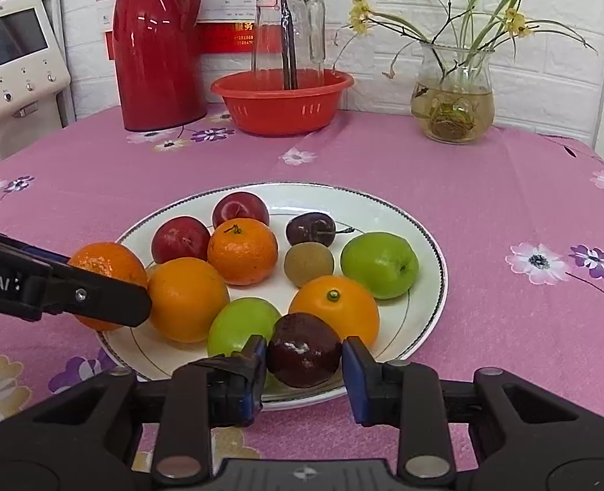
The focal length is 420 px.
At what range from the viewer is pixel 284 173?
0.410 m

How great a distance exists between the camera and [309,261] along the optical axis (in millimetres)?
238

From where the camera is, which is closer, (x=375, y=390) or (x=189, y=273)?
(x=375, y=390)

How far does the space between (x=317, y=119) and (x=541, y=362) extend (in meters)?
0.392

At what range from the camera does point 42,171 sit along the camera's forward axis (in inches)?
18.61

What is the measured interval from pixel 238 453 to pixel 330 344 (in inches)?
2.95

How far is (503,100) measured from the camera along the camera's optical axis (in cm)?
53.3

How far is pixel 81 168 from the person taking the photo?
0.468 m

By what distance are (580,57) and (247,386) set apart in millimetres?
615

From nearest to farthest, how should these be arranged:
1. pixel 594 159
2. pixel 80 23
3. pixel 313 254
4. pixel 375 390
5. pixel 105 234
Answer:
pixel 375 390 → pixel 313 254 → pixel 105 234 → pixel 594 159 → pixel 80 23

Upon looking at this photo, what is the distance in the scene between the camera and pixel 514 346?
0.695 feet

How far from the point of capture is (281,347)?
0.140 meters

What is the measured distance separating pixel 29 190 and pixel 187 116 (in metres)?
0.261

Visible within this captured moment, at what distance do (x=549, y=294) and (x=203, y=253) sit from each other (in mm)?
225

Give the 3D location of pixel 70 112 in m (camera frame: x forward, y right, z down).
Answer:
(0.772, -0.490, -0.279)

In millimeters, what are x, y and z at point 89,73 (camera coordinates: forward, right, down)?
(714, -421, -339)

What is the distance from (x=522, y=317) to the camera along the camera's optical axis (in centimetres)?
23.0

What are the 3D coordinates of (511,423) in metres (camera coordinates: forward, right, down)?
(0.064, 0.037, 0.032)

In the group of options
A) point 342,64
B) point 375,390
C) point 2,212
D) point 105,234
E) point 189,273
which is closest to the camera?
point 375,390

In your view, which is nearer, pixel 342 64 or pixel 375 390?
pixel 375 390

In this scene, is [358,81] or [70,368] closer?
[70,368]

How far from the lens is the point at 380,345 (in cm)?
20.2

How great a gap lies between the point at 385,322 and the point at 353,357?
11.0 cm
